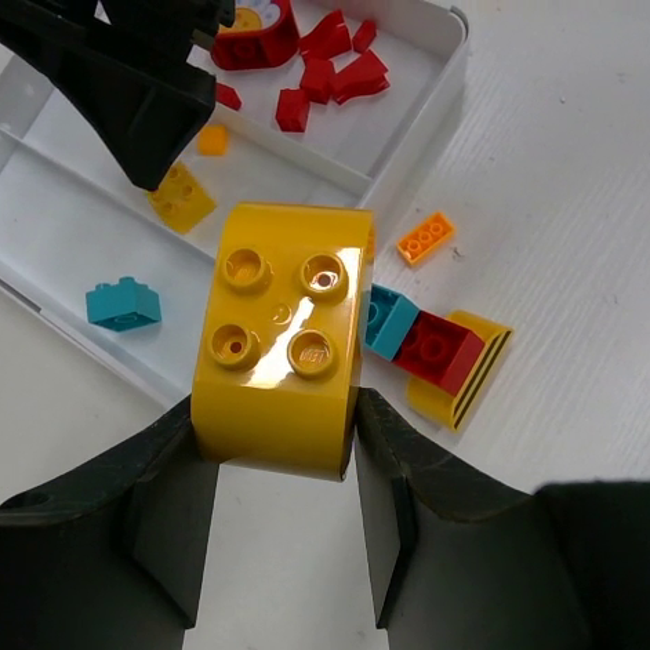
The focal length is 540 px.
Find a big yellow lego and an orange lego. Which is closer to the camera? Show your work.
Big yellow lego: pixel (279, 355), depth ≈ 10.8 cm
Orange lego: pixel (435, 231), depth ≈ 31.3 cm
Compare the depths: 10.8 < 31.3
Answer: big yellow lego
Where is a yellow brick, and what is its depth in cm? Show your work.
Location: (181, 203)
Opposite edges: (159, 214), (198, 183)
Apparent size = √((198 - 159)² + (214 - 183)²) = 50 px
Real size ≈ 3.0 cm
Distance = focal length · real size / apparent size = 540 · 3.0 / 50 = 32.4 cm
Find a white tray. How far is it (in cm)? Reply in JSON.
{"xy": [28, 196], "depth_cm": 37.8}
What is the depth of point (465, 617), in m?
0.060
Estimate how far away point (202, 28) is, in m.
0.211
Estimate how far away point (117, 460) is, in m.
0.093
